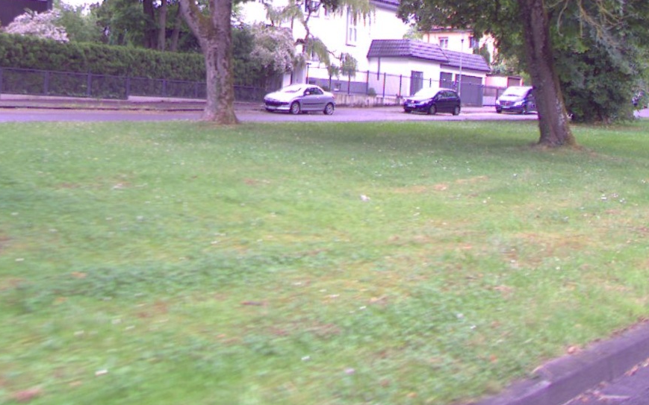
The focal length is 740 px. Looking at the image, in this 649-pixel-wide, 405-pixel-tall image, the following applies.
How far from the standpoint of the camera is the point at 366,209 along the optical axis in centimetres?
780

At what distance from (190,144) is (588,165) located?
22.4 feet

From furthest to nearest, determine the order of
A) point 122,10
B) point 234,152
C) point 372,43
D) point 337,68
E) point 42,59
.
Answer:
1. point 372,43
2. point 337,68
3. point 122,10
4. point 42,59
5. point 234,152

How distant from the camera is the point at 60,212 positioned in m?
6.08

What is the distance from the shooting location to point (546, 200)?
9605 millimetres

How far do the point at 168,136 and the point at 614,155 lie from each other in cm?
878

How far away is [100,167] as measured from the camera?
8.97 m

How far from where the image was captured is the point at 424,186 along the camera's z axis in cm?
1004

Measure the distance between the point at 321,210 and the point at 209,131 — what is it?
8.25m

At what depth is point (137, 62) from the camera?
104 ft

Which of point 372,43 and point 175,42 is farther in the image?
point 372,43

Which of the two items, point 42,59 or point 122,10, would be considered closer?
point 42,59

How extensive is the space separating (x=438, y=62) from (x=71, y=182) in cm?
5213

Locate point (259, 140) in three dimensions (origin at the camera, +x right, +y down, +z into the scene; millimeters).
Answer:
(-1290, -1170, 14632)

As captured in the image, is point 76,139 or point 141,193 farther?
point 76,139

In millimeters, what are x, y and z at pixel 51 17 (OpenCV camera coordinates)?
(-11619, -7550, 29864)

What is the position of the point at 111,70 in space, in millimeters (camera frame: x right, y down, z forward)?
(-9153, -5399, 30689)

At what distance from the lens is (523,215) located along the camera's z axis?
28.0 feet

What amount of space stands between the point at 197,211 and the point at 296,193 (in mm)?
1613

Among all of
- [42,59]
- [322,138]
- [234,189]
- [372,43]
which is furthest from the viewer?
[372,43]

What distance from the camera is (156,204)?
6878 millimetres

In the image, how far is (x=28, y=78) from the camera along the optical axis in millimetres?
27614

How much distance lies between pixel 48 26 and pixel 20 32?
1850 mm
